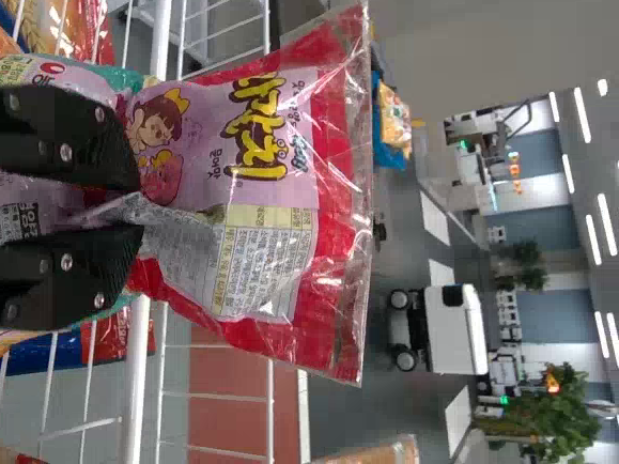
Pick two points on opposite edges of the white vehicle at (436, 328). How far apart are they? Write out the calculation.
Actual span: about 69.2 cm
Endpoints: (436, 286), (438, 372)
Span in pixels = sqrt((438 - 436)^2 + (372 - 286)^2) = 86 px
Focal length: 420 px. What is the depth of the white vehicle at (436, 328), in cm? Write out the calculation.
Depth = focal length * actual span / span in pixels = 420 * 69.2 / 86 = 338.0 cm
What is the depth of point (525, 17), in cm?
132.4
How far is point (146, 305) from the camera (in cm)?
27.6
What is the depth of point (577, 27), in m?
1.319
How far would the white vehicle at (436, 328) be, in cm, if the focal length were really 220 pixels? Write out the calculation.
Depth = focal length * actual span / span in pixels = 220 * 69.2 / 86 = 177.0 cm
